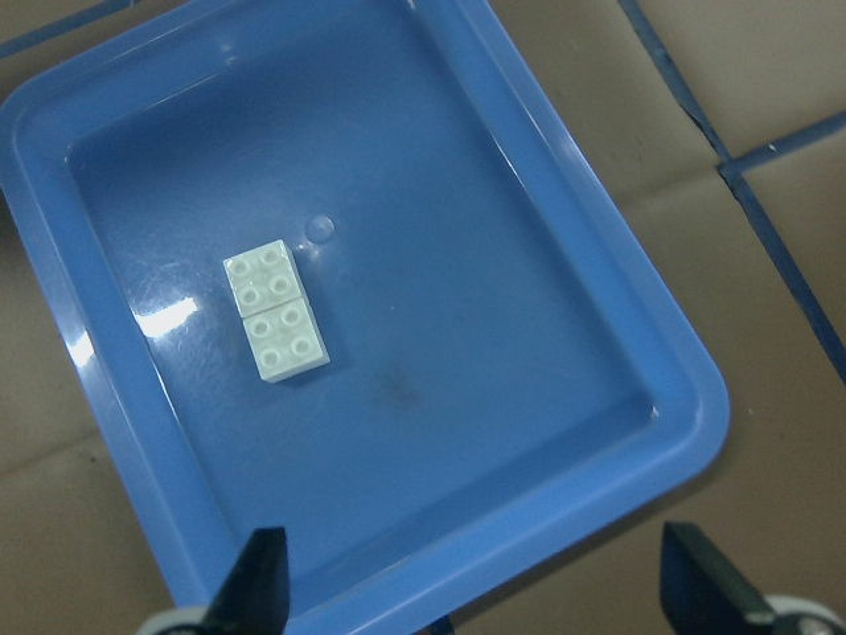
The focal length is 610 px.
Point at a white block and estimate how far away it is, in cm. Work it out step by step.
Location: (286, 343)
Edge pixels: (273, 309), (297, 373)
Apparent span = sqrt((297 - 273)^2 + (373 - 309)^2) = 68 px
Physical span: about 3.4 cm
Distance = focal length * physical span / apparent span = 610 * 3.4 / 68 = 30.5 cm
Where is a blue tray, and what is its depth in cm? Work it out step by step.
Location: (518, 389)
Edge pixels: (96, 417), (590, 170)
Apparent span = sqrt((590 - 96)^2 + (417 - 170)^2) = 552 px
Physical span: about 26.4 cm
Distance = focal length * physical span / apparent span = 610 * 26.4 / 552 = 29.2 cm
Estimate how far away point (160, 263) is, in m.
0.332
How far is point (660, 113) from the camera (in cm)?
33.9
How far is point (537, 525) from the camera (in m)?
0.272
